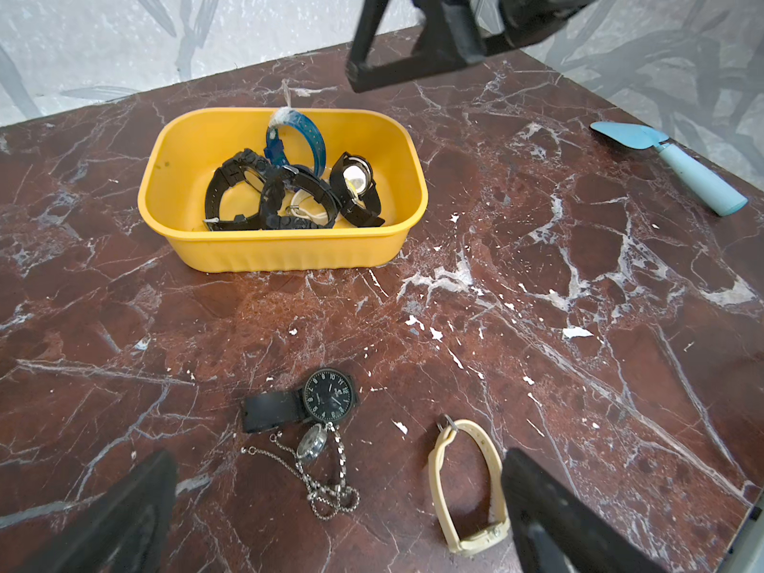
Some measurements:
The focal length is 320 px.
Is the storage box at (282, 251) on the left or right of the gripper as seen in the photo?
left
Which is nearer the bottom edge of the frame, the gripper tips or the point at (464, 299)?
The gripper tips are nearer the bottom of the frame than the point at (464, 299).
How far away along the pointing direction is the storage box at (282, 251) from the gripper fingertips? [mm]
192 millimeters or so.
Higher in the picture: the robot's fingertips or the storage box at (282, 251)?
In the picture, the storage box at (282, 251) appears higher than the robot's fingertips.
